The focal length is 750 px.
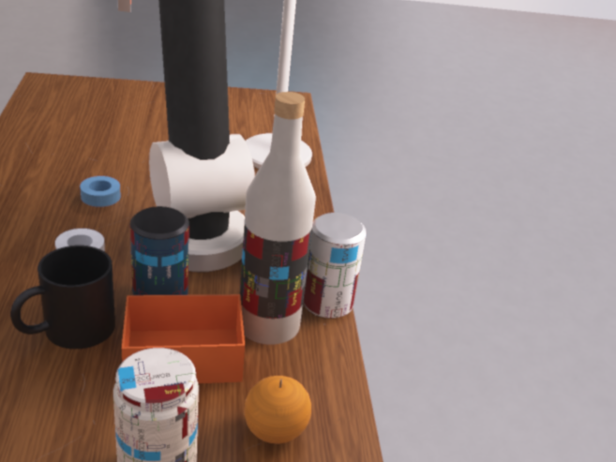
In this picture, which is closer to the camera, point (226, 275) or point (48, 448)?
point (48, 448)

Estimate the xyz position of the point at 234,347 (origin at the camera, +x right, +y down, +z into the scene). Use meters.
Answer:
(-0.078, 0.125, 0.806)

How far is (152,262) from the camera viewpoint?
864 mm

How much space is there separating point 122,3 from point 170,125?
0.340 meters

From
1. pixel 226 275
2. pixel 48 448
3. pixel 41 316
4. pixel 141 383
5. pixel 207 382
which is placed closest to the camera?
pixel 141 383

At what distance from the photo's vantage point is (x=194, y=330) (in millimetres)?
896

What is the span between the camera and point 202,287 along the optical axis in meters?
0.970

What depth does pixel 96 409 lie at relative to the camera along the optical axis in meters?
0.786

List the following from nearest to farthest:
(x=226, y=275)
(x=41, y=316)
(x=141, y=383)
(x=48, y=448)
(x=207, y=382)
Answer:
(x=141, y=383), (x=48, y=448), (x=207, y=382), (x=41, y=316), (x=226, y=275)

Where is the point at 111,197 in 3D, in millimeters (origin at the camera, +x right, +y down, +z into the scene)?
(-285, -49, 1101)

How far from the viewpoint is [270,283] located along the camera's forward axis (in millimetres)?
841

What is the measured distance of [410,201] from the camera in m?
2.940

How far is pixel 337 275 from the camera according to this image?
899 millimetres

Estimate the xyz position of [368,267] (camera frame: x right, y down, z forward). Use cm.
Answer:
(20.5, 12.5, 253.8)

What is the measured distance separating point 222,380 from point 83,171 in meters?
0.499

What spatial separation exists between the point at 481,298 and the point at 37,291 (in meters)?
1.862

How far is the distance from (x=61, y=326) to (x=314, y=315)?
0.299m

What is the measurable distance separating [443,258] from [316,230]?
180.9 centimetres

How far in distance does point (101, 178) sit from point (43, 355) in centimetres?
36.0

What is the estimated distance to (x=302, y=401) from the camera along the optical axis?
74.7 cm

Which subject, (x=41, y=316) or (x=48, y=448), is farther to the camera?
(x=41, y=316)

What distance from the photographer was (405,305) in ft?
7.820
